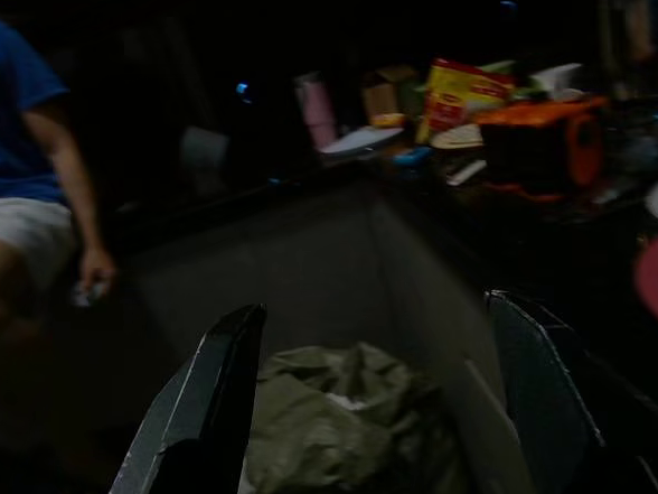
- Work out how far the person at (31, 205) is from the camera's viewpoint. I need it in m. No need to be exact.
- About 0.89 metres from the camera.
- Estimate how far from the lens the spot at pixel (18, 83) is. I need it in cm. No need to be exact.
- Estimated at 91 centimetres.
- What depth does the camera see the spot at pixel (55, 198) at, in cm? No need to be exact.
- It's roughly 94 centimetres from the lens.
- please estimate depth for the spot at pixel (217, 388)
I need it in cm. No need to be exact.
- The depth is 7 centimetres.
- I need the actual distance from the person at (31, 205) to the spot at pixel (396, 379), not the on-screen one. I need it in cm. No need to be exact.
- They're about 77 centimetres apart.
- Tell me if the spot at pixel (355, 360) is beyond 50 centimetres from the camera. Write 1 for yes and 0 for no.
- 1
